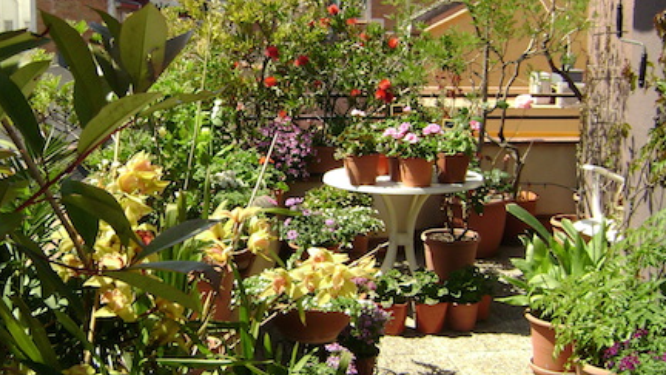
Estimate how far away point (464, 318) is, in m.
5.14
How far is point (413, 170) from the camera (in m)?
5.38
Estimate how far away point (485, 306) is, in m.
5.31
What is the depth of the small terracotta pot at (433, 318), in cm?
507.4
